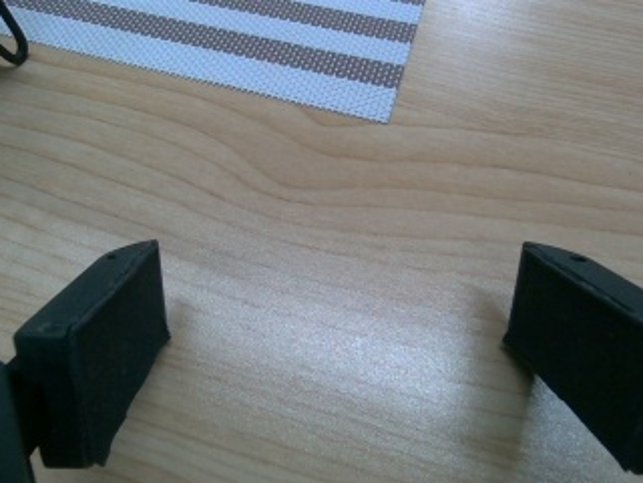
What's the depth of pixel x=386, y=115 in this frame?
Approximately 13.5 centimetres.
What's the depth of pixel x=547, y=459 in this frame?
Approximately 9.6 centimetres.
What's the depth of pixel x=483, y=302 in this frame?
Approximately 11.1 centimetres.
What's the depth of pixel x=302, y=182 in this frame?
Approximately 12.3 centimetres.
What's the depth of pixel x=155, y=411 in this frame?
Approximately 9.6 centimetres.
